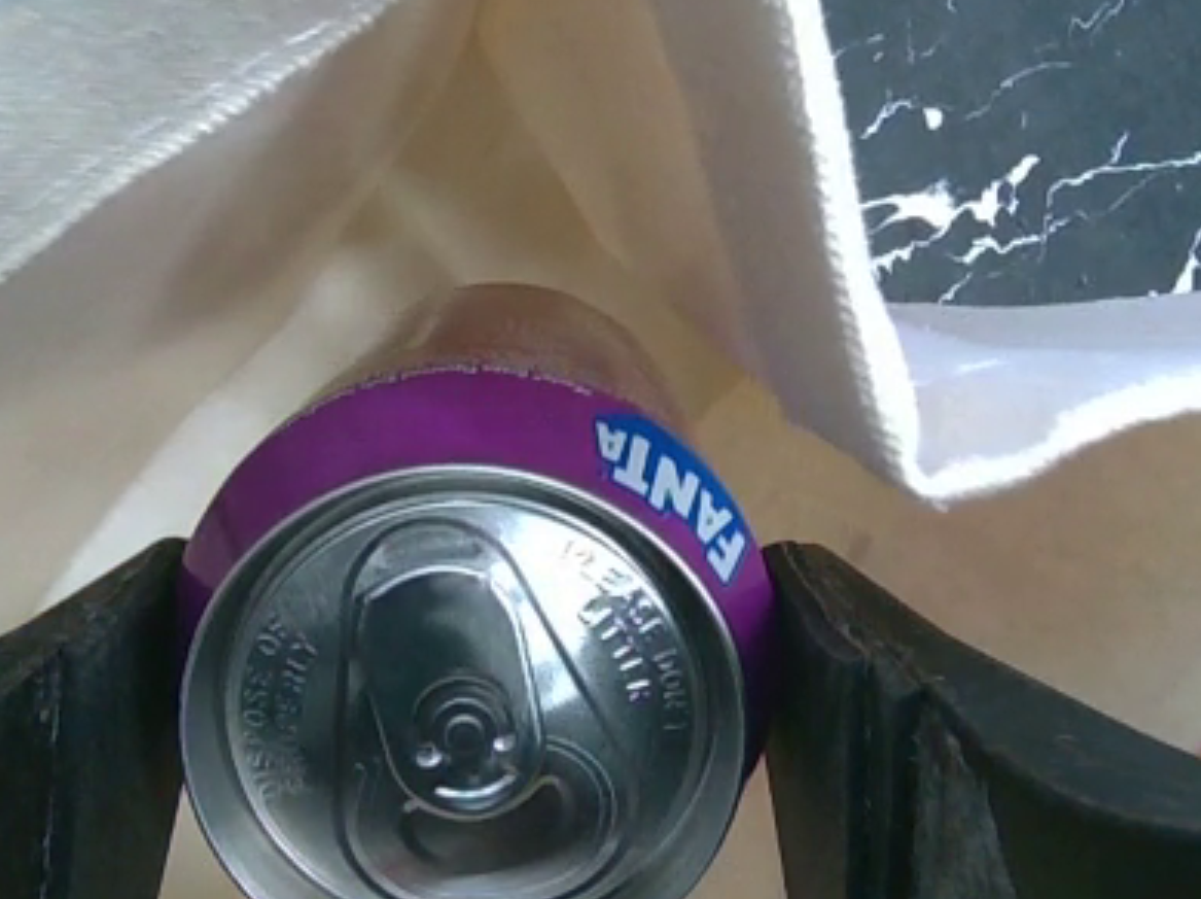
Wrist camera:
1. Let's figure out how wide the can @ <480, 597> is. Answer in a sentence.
I'd estimate 6.1 cm.
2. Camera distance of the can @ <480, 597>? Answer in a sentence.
The camera is 11.2 cm from the can @ <480, 597>.
